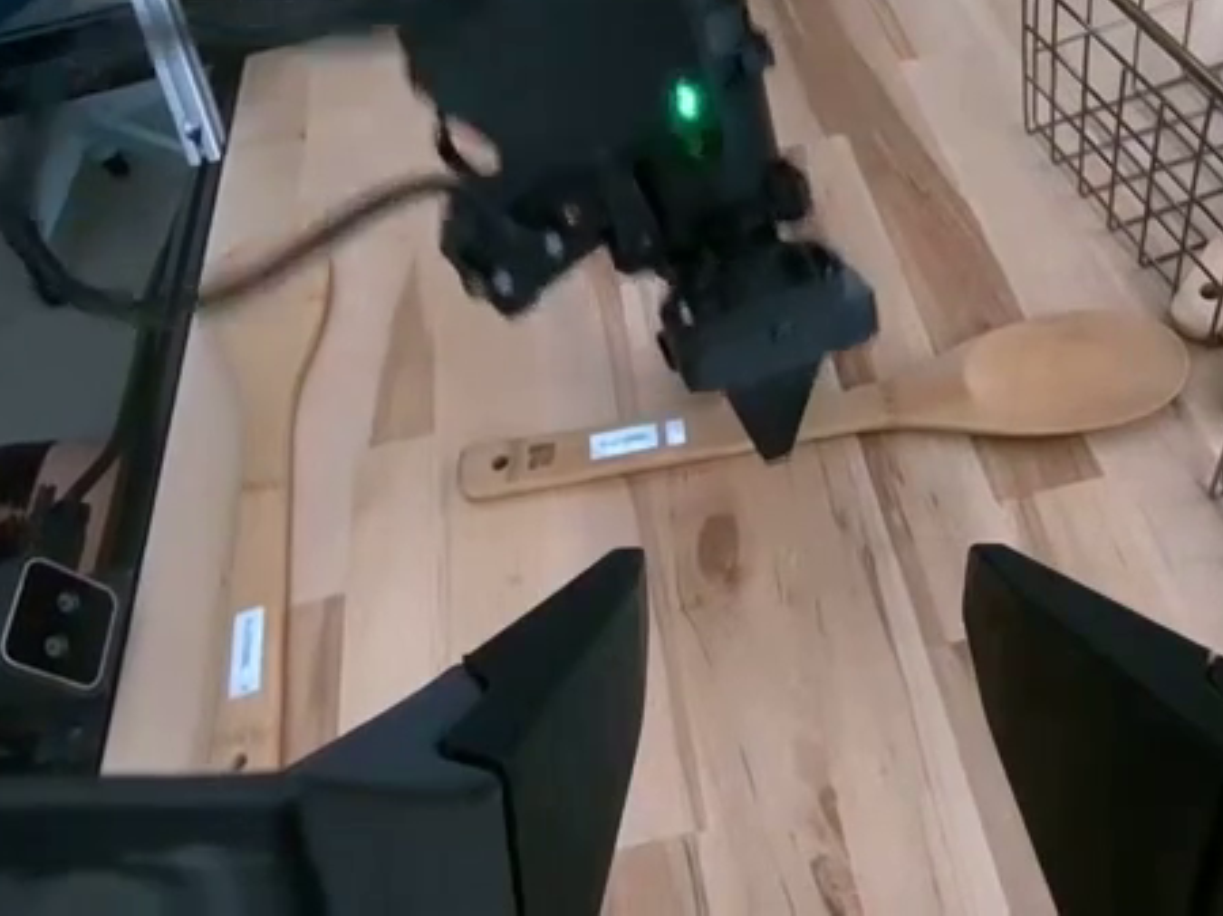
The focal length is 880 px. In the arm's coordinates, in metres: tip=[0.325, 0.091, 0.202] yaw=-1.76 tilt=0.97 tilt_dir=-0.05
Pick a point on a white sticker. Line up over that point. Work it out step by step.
White sticker: pixel (251, 618)
Going straight down, the gripper lands at: (899, 853)
Gap right in the image: about -0.250 m
Gap up in the image: about 0.090 m
Image right, in the arm's axes = (cos(yaw), sin(yaw)) = (cos(-1.76), sin(-1.76)) = (-0.188, -0.982)
Image up, in the arm's axes = (-sin(yaw), cos(yaw)) = (0.982, -0.188)
Move = gap right * image right + gap up * image up = -0.250 * (-0.188, -0.982) + 0.090 * (0.982, -0.188) = (0.135, 0.229) m
New position = tip + move = (0.325, 0.091) + (0.135, 0.229) = (0.460, 0.320) m
Distance to move = sqrt(0.135^2 + 0.229^2) = 0.266 m
Lined up before moving (within 0.02 m)? 0.266 >= 0.02, so no
